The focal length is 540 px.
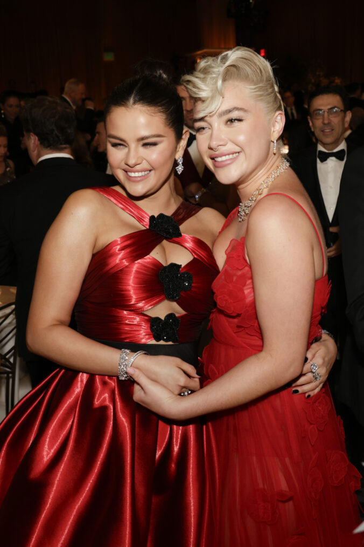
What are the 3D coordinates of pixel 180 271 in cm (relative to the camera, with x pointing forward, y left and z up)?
(159, 1, 1)

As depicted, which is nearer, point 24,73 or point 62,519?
point 62,519

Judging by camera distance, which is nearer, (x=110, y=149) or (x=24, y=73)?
(x=110, y=149)

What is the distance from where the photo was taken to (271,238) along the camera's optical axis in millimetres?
1225

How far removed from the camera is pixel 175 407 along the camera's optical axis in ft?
4.39

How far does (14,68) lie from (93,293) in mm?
13663

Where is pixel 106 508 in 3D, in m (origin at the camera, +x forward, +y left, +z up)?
(1.35, 0.19, -0.59)

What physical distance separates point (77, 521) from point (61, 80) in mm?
14520

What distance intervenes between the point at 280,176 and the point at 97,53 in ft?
47.4

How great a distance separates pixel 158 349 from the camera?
1569 mm

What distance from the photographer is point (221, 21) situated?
12.1 meters

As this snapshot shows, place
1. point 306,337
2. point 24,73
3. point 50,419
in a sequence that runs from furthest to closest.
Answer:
point 24,73
point 50,419
point 306,337

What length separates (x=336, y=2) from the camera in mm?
13164

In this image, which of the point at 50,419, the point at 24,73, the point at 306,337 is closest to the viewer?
the point at 306,337

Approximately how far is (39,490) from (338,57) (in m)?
14.2

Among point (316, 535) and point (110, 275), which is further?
point (110, 275)

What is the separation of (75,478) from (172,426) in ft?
0.98

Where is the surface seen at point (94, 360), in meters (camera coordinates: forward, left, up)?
(1.46, 0.24, -0.24)

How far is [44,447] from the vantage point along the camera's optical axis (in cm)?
145

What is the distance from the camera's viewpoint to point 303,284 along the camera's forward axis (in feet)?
4.01

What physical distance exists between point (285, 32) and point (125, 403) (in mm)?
14872

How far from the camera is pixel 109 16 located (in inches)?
557

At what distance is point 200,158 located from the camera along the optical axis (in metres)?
3.74
